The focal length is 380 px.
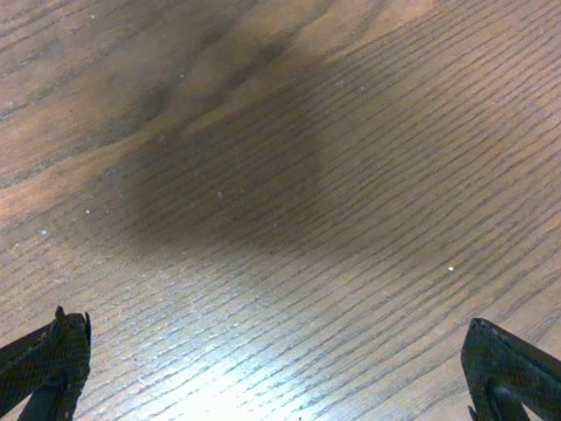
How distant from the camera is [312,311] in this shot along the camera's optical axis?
0.567ft

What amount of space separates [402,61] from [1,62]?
7.50 inches

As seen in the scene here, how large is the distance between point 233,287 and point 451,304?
0.334 feet

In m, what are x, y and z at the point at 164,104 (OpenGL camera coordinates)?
(-0.054, 0.050, -0.176)

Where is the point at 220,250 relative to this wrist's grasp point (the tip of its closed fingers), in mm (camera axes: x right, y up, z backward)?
(-26, 16, -78)

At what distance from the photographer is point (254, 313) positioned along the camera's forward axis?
0.171m

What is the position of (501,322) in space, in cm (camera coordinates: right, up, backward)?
(10.4, -5.2, -17.8)

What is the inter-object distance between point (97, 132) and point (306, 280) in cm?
11.8

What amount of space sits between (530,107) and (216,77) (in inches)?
6.07

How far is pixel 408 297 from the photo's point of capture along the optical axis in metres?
0.176

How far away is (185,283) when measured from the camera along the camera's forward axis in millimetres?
170

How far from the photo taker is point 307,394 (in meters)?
0.170

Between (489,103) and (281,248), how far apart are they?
0.124 meters

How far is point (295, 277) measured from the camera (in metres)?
0.174

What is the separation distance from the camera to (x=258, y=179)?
0.176m

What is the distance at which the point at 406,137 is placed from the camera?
182 millimetres

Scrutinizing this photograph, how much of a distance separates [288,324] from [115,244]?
0.086 metres

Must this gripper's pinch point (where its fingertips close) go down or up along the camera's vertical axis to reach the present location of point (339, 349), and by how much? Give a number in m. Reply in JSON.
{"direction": "down", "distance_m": 0.028}

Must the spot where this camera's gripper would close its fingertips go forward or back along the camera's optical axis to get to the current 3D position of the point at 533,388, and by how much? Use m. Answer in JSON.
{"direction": "back", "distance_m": 0.023}

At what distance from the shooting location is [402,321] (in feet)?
0.574

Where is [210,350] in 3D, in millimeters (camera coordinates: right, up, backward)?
(-31, -62, -169)

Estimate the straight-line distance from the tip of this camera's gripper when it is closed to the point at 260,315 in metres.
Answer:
0.078
